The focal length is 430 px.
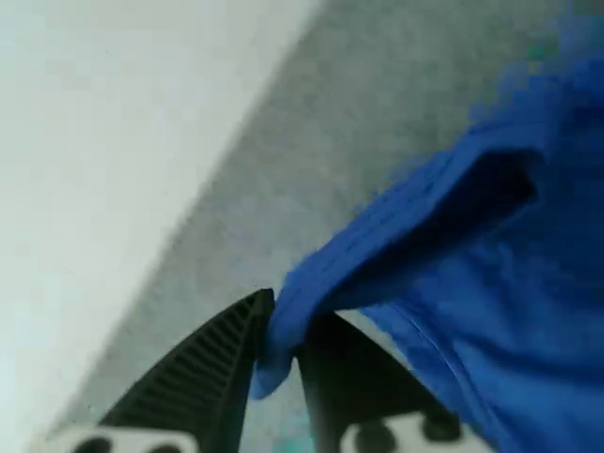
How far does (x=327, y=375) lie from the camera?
9.5 cm

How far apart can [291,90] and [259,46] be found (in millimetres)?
38

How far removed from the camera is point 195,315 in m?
0.302

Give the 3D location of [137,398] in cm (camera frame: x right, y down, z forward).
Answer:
(-3.1, 3.6, 8.7)

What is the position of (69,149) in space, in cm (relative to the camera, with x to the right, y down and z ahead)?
(-17.7, -5.8, 34.1)

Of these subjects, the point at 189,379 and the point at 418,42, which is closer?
the point at 189,379

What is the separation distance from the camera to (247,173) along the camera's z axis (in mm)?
279

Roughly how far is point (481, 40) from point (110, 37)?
251mm

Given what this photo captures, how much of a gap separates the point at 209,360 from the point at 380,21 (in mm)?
213

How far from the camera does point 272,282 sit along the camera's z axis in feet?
0.884

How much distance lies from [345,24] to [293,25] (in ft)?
0.112

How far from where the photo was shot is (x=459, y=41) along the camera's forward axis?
22.1 cm

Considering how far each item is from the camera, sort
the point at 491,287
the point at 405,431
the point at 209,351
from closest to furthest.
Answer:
the point at 405,431 → the point at 209,351 → the point at 491,287

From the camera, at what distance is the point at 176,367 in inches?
3.80

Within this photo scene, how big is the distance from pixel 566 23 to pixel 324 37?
0.407 feet

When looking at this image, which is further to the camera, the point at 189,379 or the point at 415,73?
the point at 415,73

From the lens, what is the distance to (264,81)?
27.4 centimetres

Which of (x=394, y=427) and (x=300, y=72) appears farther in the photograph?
(x=300, y=72)

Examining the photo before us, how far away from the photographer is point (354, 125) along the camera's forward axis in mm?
246

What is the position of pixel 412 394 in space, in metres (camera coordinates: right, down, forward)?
(0.024, 0.035, 0.088)

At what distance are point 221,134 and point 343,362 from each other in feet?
0.715

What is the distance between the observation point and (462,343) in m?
0.198

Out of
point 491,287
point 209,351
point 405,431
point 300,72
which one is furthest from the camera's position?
point 300,72
